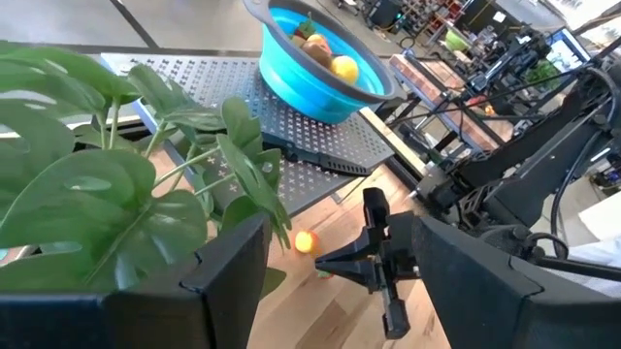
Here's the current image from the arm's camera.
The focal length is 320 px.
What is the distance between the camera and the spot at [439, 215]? It's 28.1 inches away.
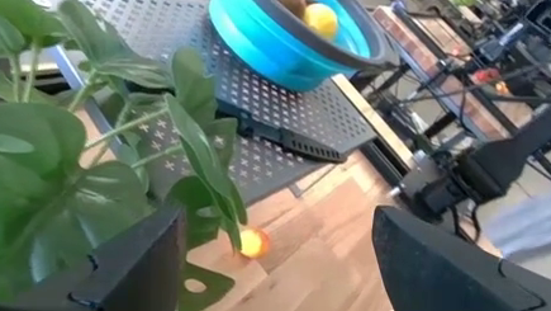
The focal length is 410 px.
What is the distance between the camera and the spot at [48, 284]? It's 2.4 inches away.
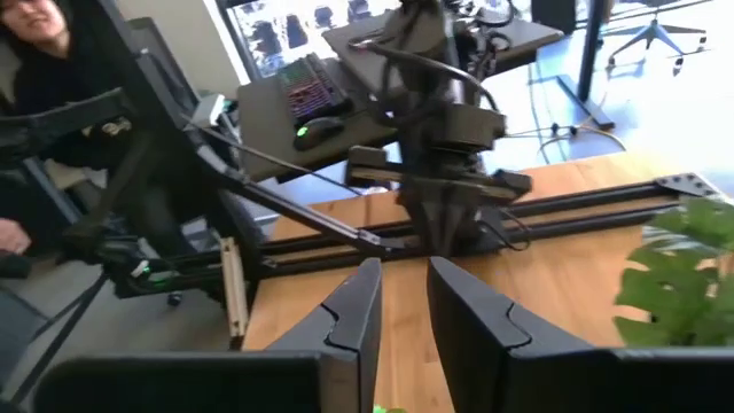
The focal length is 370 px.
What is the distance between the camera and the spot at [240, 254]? It's 23.6 inches away.
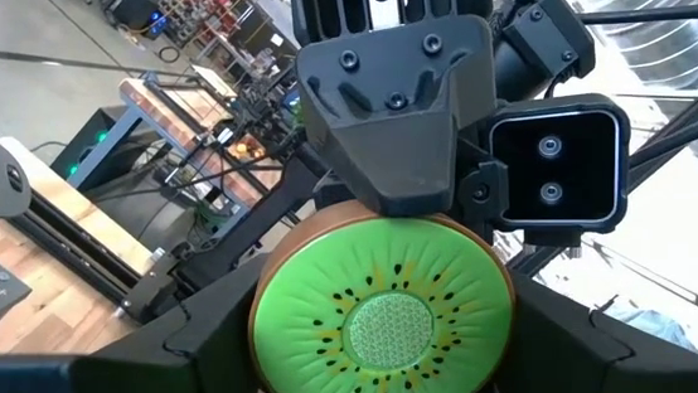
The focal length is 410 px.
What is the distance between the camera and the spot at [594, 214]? It's 6.1 inches away.
